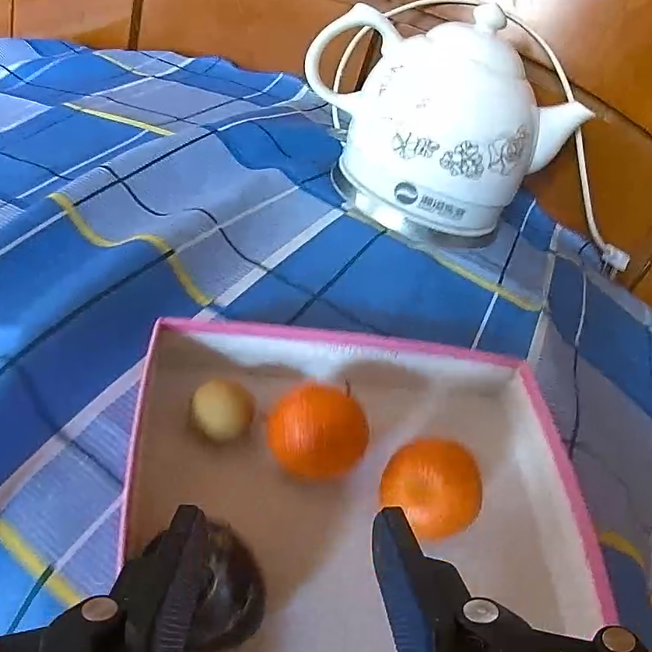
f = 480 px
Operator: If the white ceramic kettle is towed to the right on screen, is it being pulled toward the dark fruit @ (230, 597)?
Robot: no
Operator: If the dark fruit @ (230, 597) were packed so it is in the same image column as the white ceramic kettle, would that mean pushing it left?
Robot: no
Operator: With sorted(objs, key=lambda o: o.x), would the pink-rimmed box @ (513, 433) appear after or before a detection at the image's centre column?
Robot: after
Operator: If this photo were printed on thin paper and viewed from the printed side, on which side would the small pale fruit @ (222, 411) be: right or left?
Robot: left
